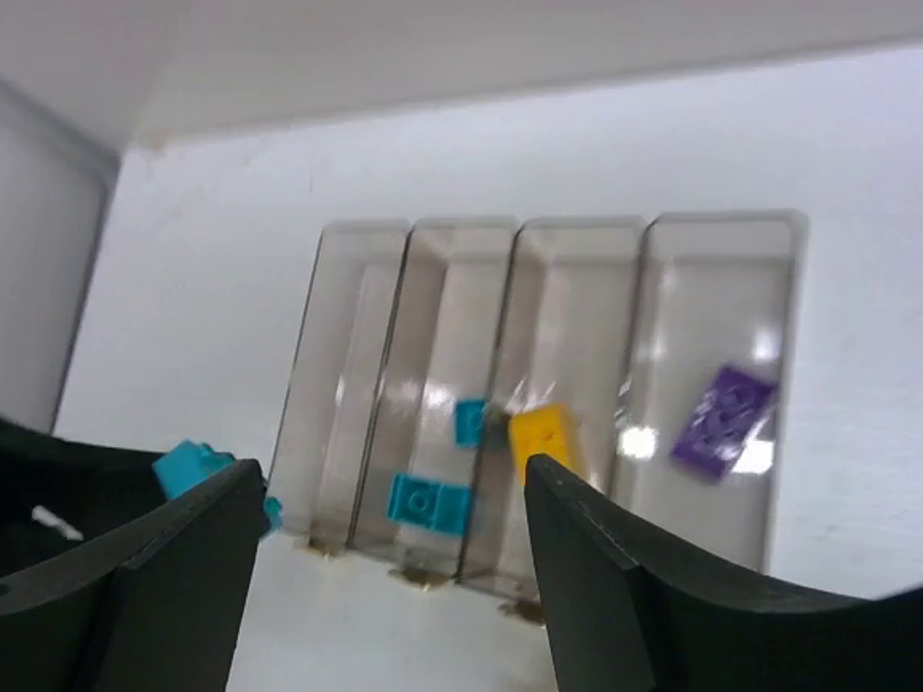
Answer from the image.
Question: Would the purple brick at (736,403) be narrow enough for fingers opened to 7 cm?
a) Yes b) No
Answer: a) Yes

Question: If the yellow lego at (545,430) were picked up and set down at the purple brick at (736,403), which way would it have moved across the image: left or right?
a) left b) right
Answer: b) right

